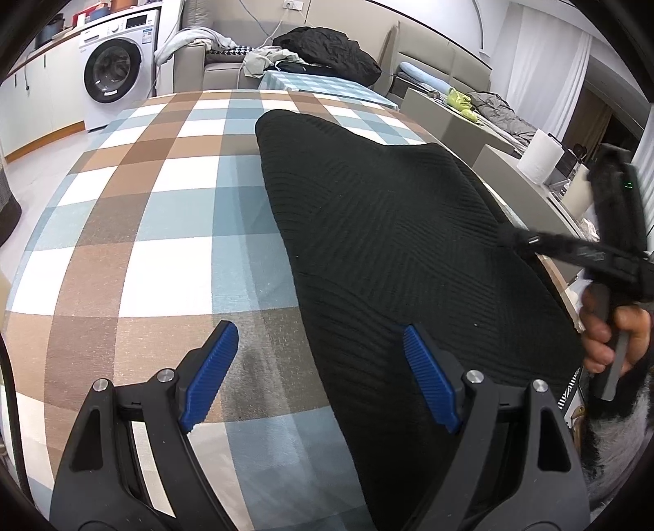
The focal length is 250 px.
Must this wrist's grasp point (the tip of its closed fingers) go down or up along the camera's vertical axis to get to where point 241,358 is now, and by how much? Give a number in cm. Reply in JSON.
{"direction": "down", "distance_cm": 3.0}

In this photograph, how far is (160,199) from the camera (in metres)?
0.214

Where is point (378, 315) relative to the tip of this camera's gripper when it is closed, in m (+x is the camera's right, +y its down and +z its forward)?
(0.035, 0.001, 0.012)

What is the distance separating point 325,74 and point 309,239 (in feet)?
6.075

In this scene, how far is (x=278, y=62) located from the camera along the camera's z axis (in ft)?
4.314

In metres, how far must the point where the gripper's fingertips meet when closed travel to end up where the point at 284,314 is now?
0.045

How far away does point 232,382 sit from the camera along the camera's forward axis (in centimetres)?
12.9

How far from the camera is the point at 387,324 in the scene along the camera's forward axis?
0.139 metres

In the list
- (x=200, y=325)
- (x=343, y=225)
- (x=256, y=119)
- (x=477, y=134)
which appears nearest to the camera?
(x=200, y=325)

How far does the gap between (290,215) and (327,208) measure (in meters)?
0.029

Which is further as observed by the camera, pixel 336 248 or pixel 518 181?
pixel 518 181

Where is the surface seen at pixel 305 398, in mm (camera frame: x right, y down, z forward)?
(-9, 86, 133)

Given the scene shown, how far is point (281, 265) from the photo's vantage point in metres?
0.195

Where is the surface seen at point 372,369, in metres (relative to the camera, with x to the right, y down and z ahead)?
(0.028, 0.061, 0.121)

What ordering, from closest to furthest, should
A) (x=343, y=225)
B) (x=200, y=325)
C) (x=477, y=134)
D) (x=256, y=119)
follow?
1. (x=200, y=325)
2. (x=343, y=225)
3. (x=256, y=119)
4. (x=477, y=134)

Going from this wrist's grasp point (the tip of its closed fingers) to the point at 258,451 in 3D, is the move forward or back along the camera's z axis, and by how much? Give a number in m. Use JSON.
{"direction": "back", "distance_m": 0.026}

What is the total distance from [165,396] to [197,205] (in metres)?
0.197

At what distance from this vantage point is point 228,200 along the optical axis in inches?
9.14

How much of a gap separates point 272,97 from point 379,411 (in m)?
0.623

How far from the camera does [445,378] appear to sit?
0.238 feet

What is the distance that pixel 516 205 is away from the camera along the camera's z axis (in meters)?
0.467

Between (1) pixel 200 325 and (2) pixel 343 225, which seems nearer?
(1) pixel 200 325

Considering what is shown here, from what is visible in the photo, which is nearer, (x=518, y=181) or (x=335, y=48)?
(x=518, y=181)

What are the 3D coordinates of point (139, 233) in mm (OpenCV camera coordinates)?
(-160, -19, 181)

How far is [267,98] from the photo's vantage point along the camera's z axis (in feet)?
1.622

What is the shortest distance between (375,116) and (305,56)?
143.1 centimetres

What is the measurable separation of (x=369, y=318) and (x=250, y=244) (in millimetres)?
115
